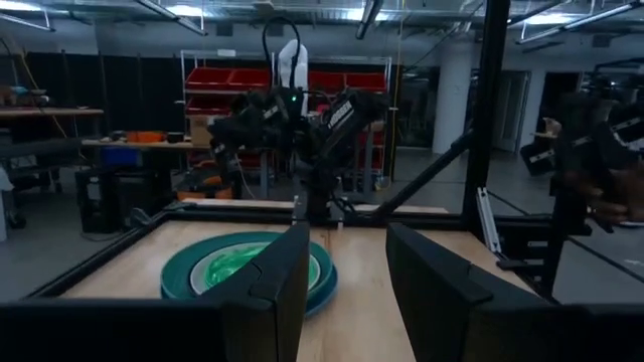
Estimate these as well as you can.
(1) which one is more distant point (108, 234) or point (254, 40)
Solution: Point (254, 40)
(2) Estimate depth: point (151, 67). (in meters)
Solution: Approximately 4.37m
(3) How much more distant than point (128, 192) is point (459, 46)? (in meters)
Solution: Approximately 2.19m
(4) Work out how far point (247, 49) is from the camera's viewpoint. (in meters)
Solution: Approximately 4.92m
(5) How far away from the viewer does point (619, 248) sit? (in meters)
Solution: Approximately 2.98m
